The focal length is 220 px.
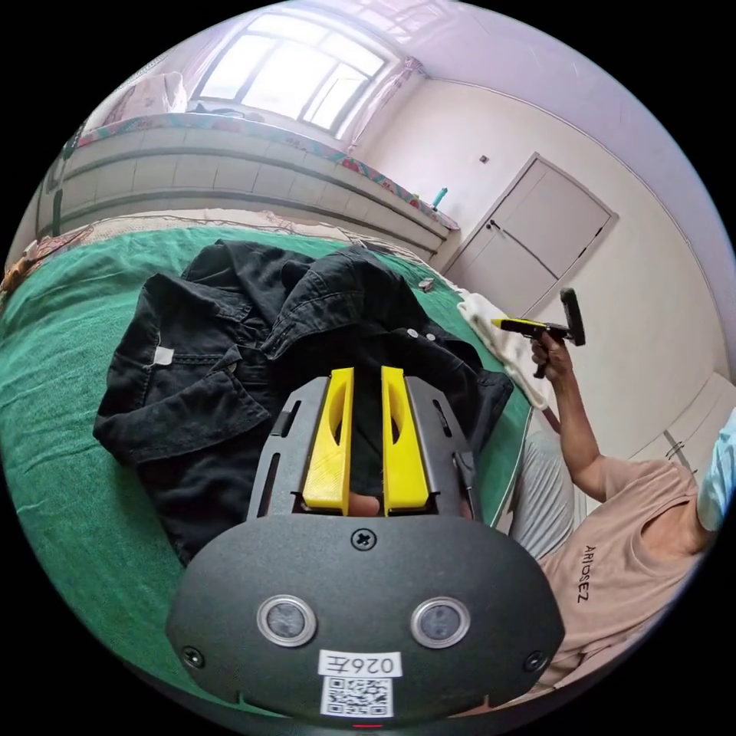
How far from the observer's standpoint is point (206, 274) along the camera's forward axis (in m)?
0.252

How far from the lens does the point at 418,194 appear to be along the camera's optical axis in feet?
6.995

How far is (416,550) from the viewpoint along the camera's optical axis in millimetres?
43

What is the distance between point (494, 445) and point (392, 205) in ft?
6.087

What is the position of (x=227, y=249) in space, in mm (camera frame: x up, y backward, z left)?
(212, -281, 243)

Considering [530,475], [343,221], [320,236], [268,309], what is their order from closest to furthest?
1. [268,309]
2. [530,475]
3. [320,236]
4. [343,221]

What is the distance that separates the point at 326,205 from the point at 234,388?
151.6 cm

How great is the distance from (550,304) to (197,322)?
2.622m

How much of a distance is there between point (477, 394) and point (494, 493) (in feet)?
0.597

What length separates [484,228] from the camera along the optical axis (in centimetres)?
188.1

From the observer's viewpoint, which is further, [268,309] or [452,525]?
[268,309]

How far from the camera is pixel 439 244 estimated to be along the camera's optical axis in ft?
7.383

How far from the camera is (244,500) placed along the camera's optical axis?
135mm

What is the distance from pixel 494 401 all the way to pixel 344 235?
74.2 centimetres

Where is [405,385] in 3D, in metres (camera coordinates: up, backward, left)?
(-0.005, -0.109, -0.018)

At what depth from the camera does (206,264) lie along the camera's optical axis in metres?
0.255

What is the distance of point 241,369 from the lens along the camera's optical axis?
0.694 feet

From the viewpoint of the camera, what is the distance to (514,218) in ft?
5.341

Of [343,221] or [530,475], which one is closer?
[530,475]

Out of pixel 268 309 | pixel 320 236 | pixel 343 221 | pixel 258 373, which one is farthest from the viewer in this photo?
pixel 343 221

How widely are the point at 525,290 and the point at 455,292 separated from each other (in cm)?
159.9

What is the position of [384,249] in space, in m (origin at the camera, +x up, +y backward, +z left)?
(0.531, -0.825, -0.056)
